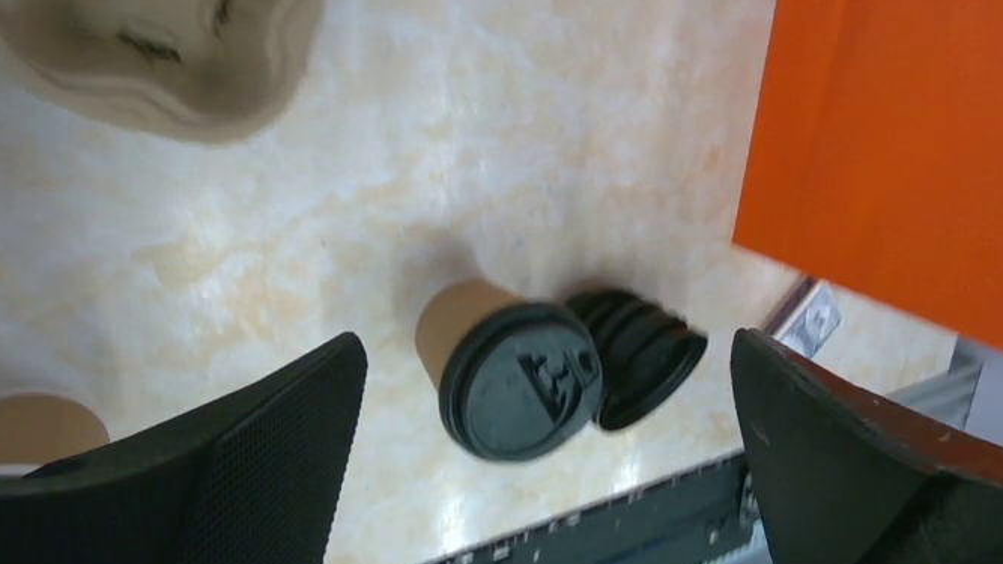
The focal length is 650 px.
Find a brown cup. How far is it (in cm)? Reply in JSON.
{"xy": [463, 306], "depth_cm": 36.3}
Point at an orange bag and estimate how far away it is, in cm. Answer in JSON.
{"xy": [960, 175], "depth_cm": 36.2}
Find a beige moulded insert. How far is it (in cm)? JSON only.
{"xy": [145, 2], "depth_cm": 25.7}
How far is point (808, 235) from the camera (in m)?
0.455
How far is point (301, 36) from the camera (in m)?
0.250
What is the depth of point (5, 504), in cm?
5.2
